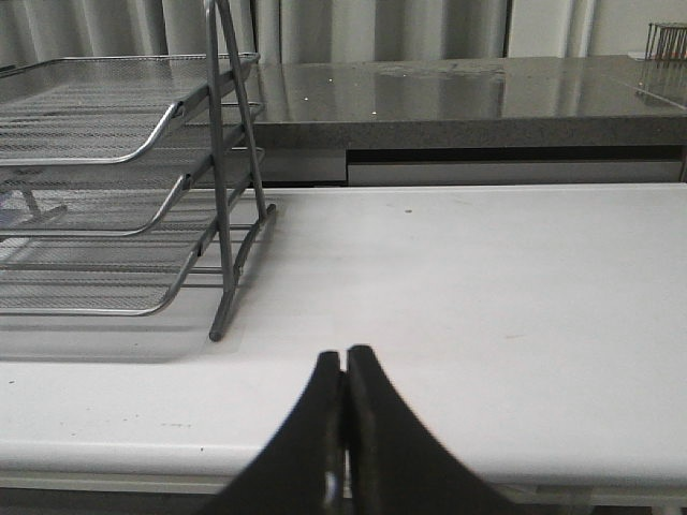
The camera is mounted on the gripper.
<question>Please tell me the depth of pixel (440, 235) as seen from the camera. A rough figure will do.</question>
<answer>Maybe 61 centimetres.</answer>
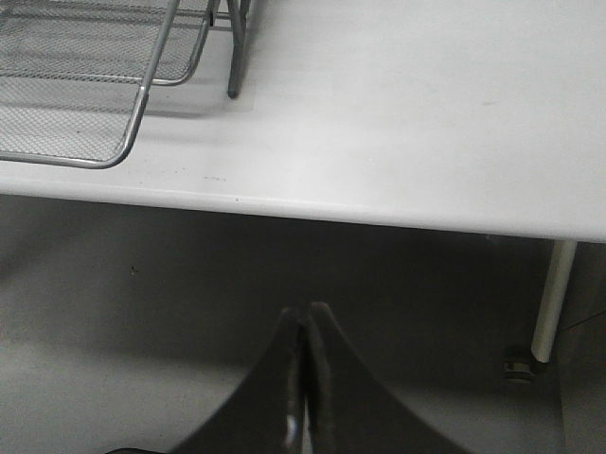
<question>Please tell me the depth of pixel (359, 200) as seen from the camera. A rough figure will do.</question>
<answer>Maybe 40 centimetres.</answer>
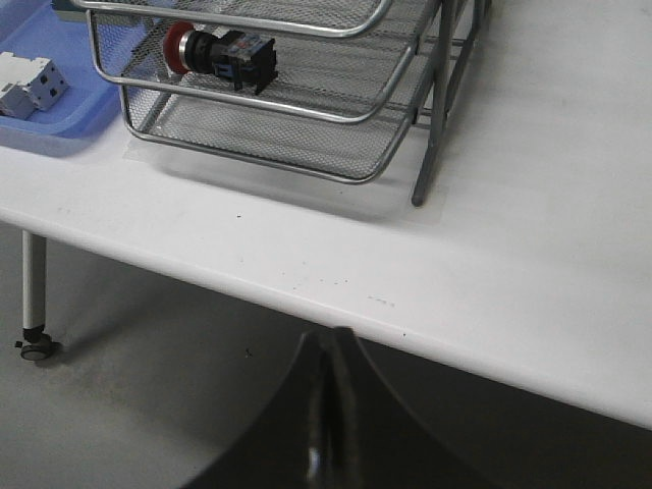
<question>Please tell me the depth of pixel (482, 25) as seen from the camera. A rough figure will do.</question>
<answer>Maybe 53 centimetres.</answer>
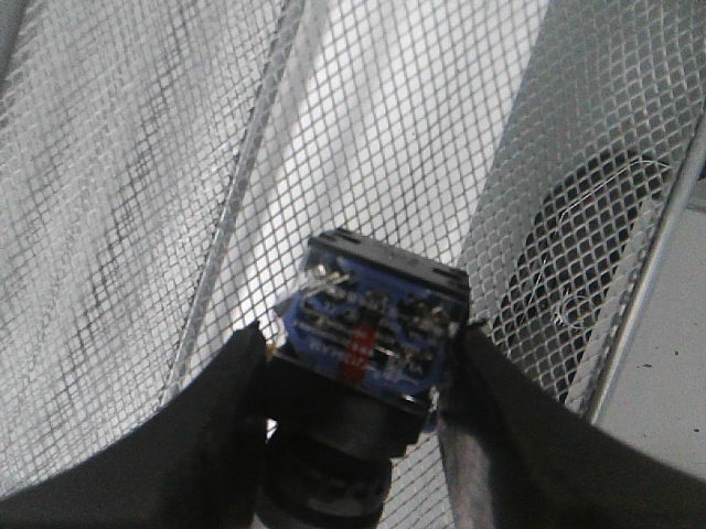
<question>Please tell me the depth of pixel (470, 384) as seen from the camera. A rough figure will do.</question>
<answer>Maybe 10 centimetres.</answer>
